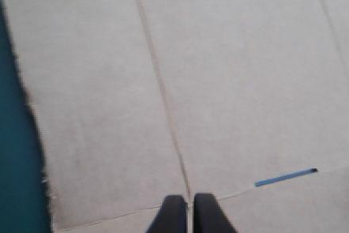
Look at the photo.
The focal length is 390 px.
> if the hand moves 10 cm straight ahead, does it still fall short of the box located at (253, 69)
Yes
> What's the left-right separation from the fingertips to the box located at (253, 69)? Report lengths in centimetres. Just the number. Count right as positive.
5.8
